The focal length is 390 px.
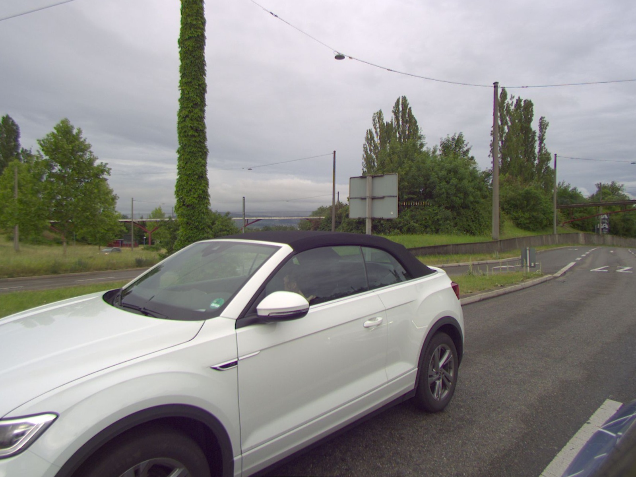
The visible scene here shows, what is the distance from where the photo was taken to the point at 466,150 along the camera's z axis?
123ft

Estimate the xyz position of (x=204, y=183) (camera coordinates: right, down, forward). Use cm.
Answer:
(-415, -195, 1420)

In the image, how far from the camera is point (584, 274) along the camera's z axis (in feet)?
53.9

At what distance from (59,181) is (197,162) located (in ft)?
76.0

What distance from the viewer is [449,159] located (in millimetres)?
34140

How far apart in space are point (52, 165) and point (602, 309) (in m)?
33.5

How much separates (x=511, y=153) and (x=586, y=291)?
6400 cm

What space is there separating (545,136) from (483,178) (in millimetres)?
51065

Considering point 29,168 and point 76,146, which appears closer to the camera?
point 29,168

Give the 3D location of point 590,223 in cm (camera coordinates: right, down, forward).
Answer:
(5081, -264, 7702)

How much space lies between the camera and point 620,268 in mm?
19344

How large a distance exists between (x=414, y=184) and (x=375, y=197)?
21309 mm

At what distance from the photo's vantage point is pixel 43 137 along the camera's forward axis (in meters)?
27.9

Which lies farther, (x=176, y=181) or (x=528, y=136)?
(x=528, y=136)

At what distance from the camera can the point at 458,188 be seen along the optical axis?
110 feet

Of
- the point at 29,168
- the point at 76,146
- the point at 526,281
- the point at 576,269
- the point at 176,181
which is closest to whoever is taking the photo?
the point at 526,281

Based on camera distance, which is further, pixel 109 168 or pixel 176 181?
pixel 109 168

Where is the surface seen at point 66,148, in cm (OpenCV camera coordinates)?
(-1796, -617, 2709)

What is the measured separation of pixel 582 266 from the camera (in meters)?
20.3

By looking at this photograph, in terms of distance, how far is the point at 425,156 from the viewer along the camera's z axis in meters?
33.9

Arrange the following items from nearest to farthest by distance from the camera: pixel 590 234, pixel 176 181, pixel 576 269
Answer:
pixel 176 181, pixel 576 269, pixel 590 234

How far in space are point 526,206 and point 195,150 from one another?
44.1m

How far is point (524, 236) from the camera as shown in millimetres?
36982
